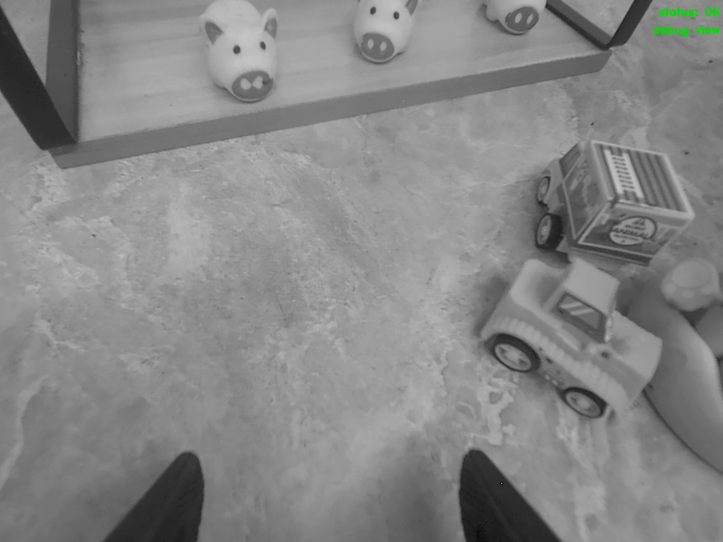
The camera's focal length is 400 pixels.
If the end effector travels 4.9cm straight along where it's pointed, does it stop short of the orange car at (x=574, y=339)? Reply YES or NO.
NO
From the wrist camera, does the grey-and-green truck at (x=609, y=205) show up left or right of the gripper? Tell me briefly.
For the grey-and-green truck at (x=609, y=205), it's right.
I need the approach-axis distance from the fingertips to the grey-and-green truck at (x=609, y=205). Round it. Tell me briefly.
I'd say 5cm.
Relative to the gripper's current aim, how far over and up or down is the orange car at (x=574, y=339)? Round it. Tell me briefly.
7cm right and 1cm up, roughly.
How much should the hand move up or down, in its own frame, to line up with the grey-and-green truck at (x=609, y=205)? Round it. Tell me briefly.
4cm up relative to the gripper axis.
